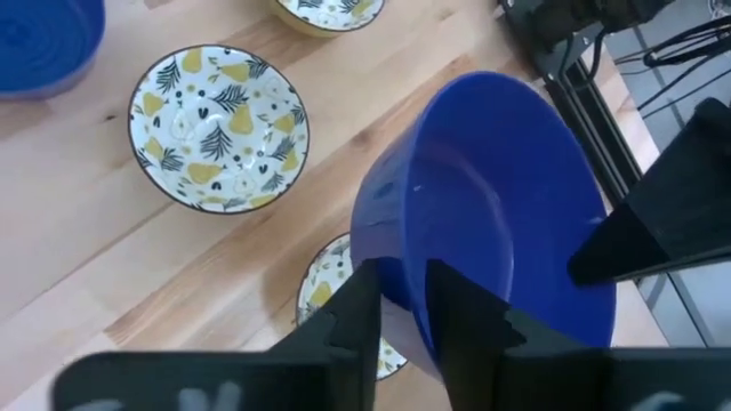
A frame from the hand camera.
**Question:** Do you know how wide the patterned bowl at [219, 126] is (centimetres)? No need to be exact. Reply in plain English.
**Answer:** The span of the patterned bowl at [219, 126] from edge to edge is 12 cm.

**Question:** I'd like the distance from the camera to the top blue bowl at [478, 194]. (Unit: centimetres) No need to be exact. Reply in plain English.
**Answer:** In camera coordinates, the top blue bowl at [478, 194] has a depth of 17 cm.

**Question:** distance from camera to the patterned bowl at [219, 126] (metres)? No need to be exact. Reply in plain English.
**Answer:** The patterned bowl at [219, 126] has a depth from the camera of 0.30 m.

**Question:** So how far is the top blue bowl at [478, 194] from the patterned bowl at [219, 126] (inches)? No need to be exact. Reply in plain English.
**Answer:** The patterned bowl at [219, 126] lies at a distance from the top blue bowl at [478, 194] of about 9 in.

